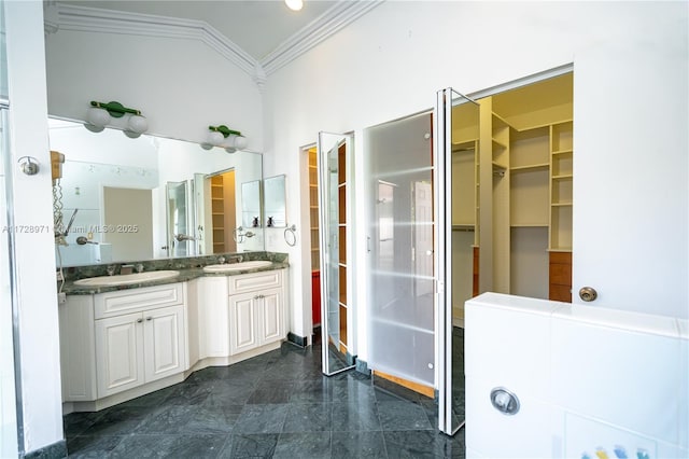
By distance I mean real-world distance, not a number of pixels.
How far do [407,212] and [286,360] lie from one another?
188 centimetres

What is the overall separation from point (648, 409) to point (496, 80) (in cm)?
175

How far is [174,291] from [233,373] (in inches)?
35.6

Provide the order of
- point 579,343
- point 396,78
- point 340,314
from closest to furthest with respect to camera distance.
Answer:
1. point 579,343
2. point 396,78
3. point 340,314

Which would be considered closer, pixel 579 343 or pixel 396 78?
pixel 579 343

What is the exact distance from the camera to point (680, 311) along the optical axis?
1278 mm

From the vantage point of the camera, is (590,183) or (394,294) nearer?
(590,183)

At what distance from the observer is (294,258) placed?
3367 mm

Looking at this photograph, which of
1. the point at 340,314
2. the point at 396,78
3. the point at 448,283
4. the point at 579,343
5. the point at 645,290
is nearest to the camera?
the point at 579,343

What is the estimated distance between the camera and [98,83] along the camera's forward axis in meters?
2.60

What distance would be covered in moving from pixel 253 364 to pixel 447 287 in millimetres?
2071

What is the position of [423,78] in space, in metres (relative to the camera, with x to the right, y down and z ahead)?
(0.56, -1.08, 2.17)

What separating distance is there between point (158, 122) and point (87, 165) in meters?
0.75

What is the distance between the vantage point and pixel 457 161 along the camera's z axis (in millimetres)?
3660

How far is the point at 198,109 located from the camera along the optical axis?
322cm

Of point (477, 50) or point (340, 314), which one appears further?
point (340, 314)

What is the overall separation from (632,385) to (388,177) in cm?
194

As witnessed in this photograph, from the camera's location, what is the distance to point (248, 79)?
11.8 ft

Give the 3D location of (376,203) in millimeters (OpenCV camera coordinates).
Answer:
(260, -216, 2500)

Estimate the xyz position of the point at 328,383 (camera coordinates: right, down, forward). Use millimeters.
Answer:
(-129, 1269, 2527)

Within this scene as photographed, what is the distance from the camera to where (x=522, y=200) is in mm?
3662

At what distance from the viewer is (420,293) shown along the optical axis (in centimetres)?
226

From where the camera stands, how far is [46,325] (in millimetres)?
1707
